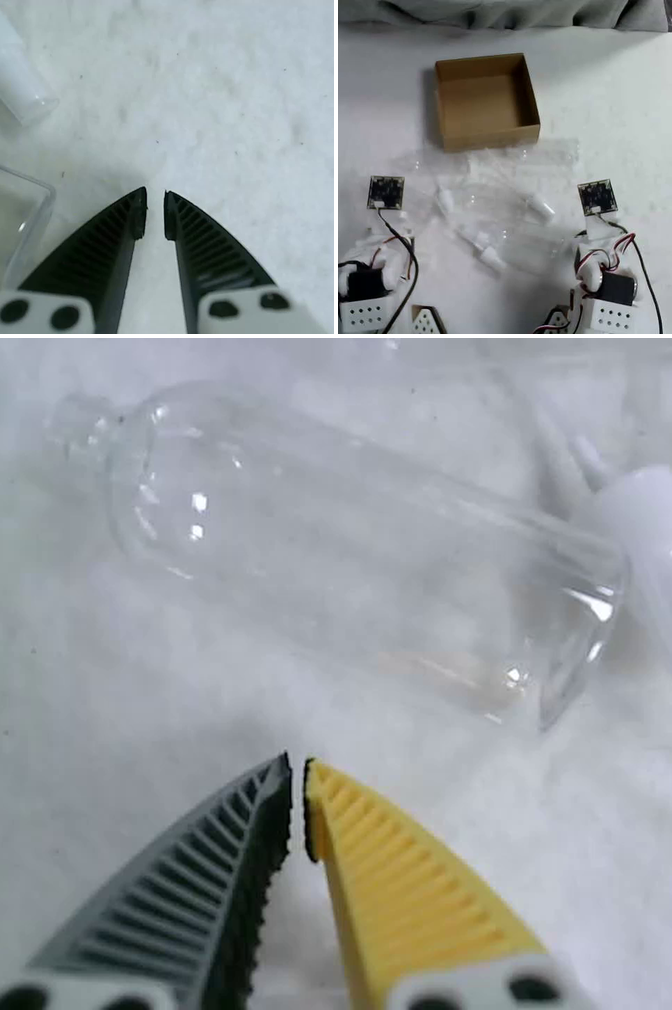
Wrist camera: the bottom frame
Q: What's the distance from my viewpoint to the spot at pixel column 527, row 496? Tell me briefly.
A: Approximately 5.8 in.
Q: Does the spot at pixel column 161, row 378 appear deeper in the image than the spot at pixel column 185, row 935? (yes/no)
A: Yes.
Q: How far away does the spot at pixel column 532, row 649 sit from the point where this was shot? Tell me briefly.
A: The camera is 5.5 in from the spot at pixel column 532, row 649.
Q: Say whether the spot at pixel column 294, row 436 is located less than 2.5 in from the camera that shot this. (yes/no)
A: No.
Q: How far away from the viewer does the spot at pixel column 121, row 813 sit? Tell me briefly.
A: Around 5.6 in.
